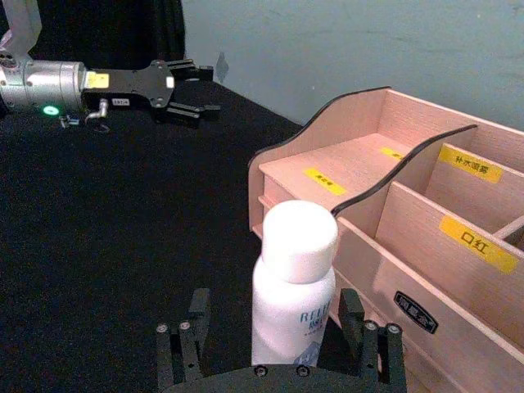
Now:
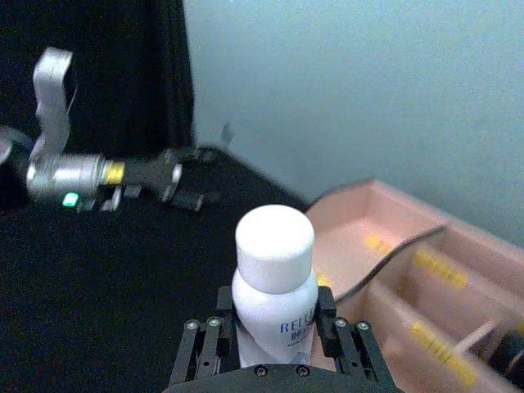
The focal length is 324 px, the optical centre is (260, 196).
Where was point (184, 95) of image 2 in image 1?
[174, 25]
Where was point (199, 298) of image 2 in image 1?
[200, 218]
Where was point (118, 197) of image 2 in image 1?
[105, 107]
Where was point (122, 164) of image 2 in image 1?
[106, 74]
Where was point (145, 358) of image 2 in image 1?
[145, 273]
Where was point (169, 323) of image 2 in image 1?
[169, 242]
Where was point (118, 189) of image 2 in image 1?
[104, 102]
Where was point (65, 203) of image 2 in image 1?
[45, 114]
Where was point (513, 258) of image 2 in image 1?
out of view
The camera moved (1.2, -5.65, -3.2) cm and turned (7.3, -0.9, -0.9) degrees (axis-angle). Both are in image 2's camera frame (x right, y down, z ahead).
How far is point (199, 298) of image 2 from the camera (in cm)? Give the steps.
Same point in image 1: (200, 218)
Lens distortion: small
Corrected for the turn = (200, 218) rotated by (-7.3, 0.9, 0.9) degrees = (204, 259)
Disparity in y = 259 − 298 = -39 px
Pixels from centre = 259 − 196 = 63 px
Depth = (focal length × move down − pixels from centre × move ahead) ÷ disparity = (324 × (-5.65) − 63 × (-3.2)) ÷ (-39) = (-1830.6 − (-201.6)) ÷ (-39) = -1629 ÷ (-39) = 41.8 cm
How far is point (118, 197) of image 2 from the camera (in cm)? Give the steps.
Same point in image 1: (105, 107)
Lens distortion: small
Corrected for the turn = (105, 107) rotated by (-7.3, 0.9, 0.9) degrees = (116, 148)
Disparity in y = 148 − 197 = -49 px
Pixels from centre = 148 − 196 = -48 px
Depth = (focal length × move down − pixels from centre × move ahead) ÷ disparity = (324 × (-5.65) − (-48) × (-3.2)) ÷ (-49) = (-1830.6 − 153.6) ÷ (-49) = -1984.2 ÷ (-49) = 40.5 cm
